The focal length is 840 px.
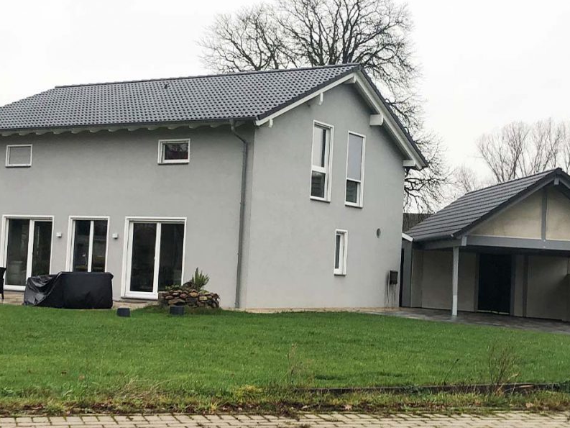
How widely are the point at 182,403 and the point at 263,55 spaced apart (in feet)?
119

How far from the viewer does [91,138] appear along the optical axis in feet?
74.1

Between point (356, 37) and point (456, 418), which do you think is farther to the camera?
point (356, 37)

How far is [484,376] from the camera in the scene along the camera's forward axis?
34.4 ft

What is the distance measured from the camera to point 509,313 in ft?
86.8

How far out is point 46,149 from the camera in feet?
76.3

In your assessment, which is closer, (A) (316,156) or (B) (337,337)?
(B) (337,337)

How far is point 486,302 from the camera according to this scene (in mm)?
27243

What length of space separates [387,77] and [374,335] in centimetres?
2804

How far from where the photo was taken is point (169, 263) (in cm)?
2144

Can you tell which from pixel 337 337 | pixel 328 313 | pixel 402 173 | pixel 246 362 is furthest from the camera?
pixel 402 173

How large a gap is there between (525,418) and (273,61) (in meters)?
35.6

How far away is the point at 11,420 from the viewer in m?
7.05

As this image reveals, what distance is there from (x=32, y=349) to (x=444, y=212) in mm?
17294

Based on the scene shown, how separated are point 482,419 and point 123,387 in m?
3.60

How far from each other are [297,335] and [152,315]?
13.2 ft

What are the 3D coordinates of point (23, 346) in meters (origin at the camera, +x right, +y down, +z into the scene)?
(-3.55, 1.80, 11.48)

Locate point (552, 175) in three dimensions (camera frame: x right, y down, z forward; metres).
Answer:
(6.68, -0.97, 20.95)

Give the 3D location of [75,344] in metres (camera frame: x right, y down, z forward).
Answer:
(-2.94, 1.84, 11.86)

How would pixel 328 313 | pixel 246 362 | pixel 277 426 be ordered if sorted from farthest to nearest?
pixel 328 313 > pixel 246 362 > pixel 277 426

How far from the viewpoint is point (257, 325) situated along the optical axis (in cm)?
1613

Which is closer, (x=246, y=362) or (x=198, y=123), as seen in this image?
(x=246, y=362)

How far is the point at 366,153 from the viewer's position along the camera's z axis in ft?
79.6
